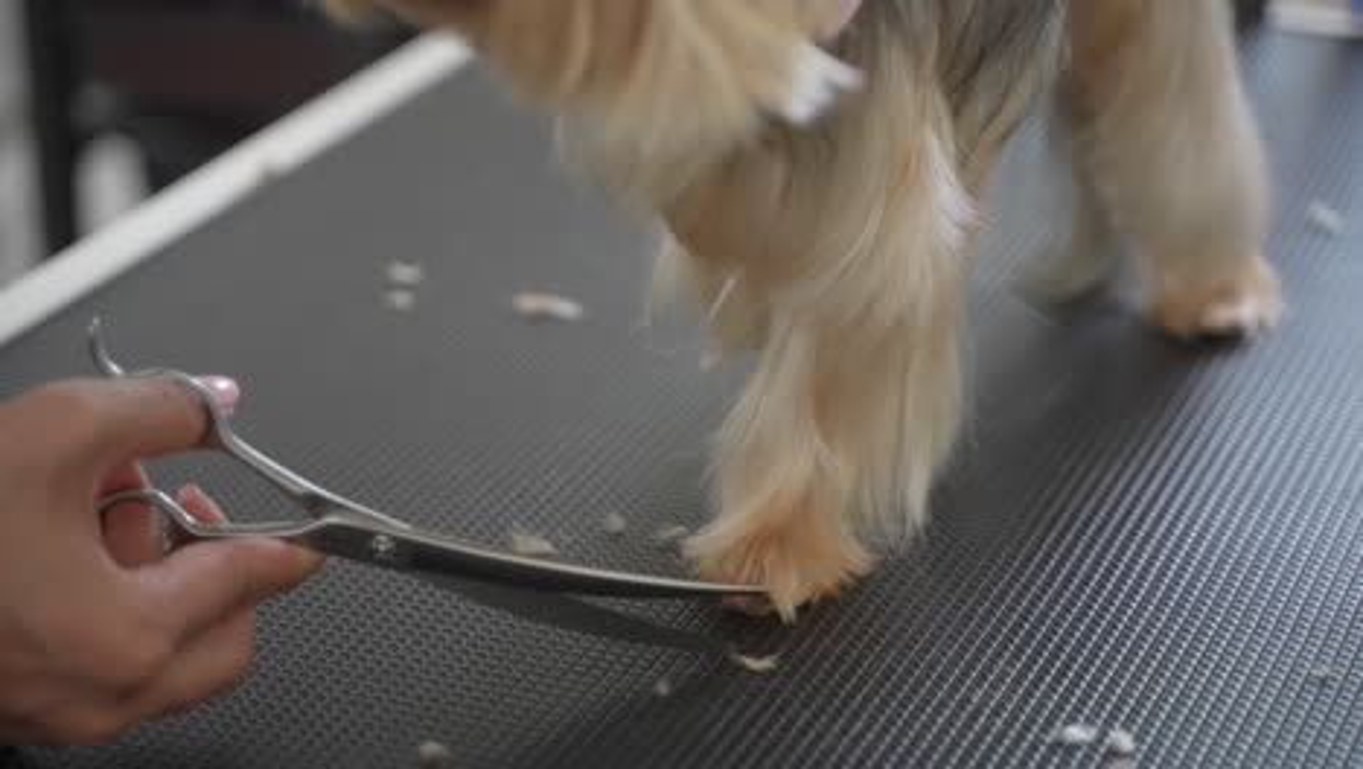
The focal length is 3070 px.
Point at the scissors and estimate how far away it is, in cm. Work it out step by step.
Position in the image: (423, 546)
Edge pixels: (91, 353), (726, 651)
Span in pixels = sqrt((726 - 91)^2 + (651 - 353)^2) = 701 px
Physical span: about 18.0 cm
Distance = focal length * physical span / span in pixels = 3070 * 18.0 / 701 = 78.8 cm
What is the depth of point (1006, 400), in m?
0.983
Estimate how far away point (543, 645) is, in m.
0.846
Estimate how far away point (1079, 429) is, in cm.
96.7
